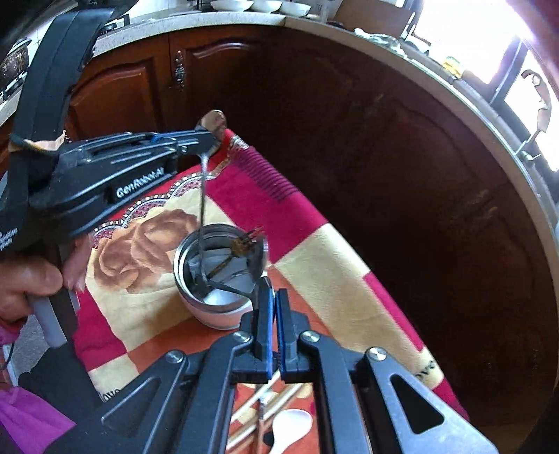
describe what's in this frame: A hand-held black gripper is over a utensil cup on a colourful rose-patterned cloth, with loose utensils nearby and dark wooden cabinets around.
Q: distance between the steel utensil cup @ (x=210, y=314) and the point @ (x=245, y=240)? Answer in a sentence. The 3D distance between the steel utensil cup @ (x=210, y=314) and the point @ (x=245, y=240) comes to 0.077 m.
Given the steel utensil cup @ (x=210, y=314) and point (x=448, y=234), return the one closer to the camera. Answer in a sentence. Of the steel utensil cup @ (x=210, y=314) and point (x=448, y=234), the one in front from the camera's view is the steel utensil cup @ (x=210, y=314).
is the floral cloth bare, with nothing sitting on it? No, there are items on it.
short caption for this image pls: Gripper working at a kitchen utensil cup
